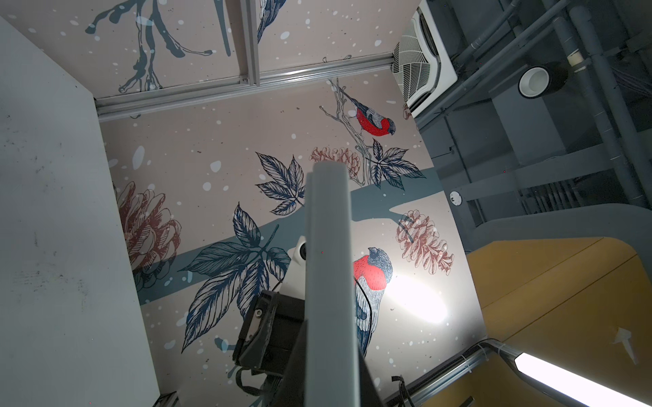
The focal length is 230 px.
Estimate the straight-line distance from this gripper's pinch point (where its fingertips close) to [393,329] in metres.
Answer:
0.735

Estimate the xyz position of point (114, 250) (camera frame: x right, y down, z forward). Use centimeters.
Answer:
(-45.8, 10.6, 49.8)

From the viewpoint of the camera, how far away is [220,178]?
26.53 inches

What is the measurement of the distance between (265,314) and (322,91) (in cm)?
75.1

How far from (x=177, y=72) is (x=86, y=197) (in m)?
0.374

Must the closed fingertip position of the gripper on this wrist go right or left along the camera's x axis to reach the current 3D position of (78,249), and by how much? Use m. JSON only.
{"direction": "left", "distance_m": 0.436}

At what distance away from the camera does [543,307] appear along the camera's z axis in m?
0.977

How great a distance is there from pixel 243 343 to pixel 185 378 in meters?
0.520

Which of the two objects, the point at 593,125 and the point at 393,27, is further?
the point at 593,125

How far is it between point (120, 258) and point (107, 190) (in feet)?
0.500

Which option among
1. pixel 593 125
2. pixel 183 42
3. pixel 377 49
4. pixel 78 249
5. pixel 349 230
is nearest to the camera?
pixel 349 230

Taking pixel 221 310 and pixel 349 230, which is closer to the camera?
pixel 349 230

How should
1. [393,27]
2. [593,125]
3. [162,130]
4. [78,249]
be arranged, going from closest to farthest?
[78,249]
[162,130]
[393,27]
[593,125]

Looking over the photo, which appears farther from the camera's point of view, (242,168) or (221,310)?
(242,168)

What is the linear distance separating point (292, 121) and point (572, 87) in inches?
80.47

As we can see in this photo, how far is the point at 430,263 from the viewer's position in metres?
0.767

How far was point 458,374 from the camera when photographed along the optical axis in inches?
28.48

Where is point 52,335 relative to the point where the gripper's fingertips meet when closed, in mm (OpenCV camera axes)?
(-381, 129, 225)

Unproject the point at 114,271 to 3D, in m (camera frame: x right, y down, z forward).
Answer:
(-0.438, 0.143, 0.479)

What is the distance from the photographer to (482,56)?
1938 mm

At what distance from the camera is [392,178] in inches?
30.96

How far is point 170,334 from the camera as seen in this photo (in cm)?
58.8

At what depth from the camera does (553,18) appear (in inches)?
53.16

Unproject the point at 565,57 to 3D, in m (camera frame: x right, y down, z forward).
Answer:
(1.539, -0.845, 1.456)

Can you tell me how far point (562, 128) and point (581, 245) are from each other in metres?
0.820

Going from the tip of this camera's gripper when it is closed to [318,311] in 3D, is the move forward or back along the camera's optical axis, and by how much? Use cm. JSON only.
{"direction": "back", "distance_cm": 3.7}

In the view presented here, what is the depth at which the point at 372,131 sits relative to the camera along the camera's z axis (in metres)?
0.809
